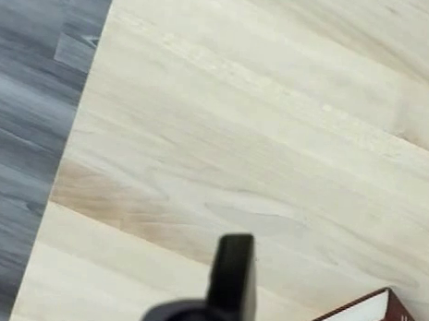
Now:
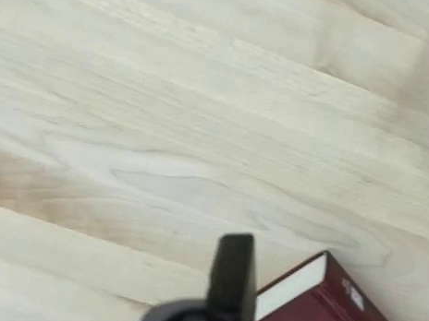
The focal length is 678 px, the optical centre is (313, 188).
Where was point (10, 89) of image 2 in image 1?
[125, 131]
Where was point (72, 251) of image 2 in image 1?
[165, 266]
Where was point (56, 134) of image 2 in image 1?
[161, 170]
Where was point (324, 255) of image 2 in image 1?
[386, 292]
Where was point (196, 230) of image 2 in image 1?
[274, 259]
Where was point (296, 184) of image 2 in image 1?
[366, 229]
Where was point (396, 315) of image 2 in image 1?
out of view
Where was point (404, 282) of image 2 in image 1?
out of view
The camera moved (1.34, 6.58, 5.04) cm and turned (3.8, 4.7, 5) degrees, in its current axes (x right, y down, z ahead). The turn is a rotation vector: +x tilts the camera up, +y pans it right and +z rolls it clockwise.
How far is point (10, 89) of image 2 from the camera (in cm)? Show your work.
In image 1: (125, 131)
Lens distortion: small
With the camera's turn undone = (125, 131) rotated by (-3.8, -4.7, -5) degrees = (62, 195)
Disparity in y = 195 − 89 = 106 px
Pixels from centre = 195 − 188 = 7 px
Depth = (focal length × move down − pixels from centre × move ahead) ÷ disparity = (678 × 6.58 − 7 × 5.04) ÷ 106 = (4461.24 − 35.28) ÷ 106 = 4425.96 ÷ 106 = 41.8 cm
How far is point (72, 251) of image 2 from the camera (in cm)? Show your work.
In image 1: (165, 266)
Lens distortion: small
With the camera's turn undone = (165, 266) rotated by (-3.8, -4.7, -5) degrees = (113, 330)
Disparity in y = 330 − 251 = 79 px
Pixels from centre = 330 − 188 = 142 px
Depth = (focal length × move down − pixels from centre × move ahead) ÷ disparity = (678 × 6.58 − 142 × 5.04) ÷ 79 = (4461.24 − 715.68) ÷ 79 = 3745.56 ÷ 79 = 47.4 cm
